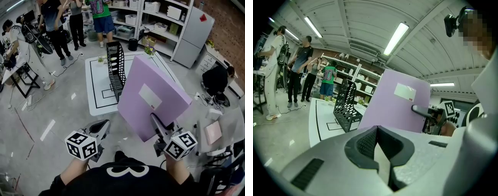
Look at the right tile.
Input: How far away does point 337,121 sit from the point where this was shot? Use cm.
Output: 36.8 centimeters
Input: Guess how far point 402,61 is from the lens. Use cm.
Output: 224.6 centimeters
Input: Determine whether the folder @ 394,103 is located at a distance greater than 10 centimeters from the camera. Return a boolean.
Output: true
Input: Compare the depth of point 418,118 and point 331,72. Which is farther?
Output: point 331,72
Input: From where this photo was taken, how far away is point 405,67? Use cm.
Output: 257.2 centimeters
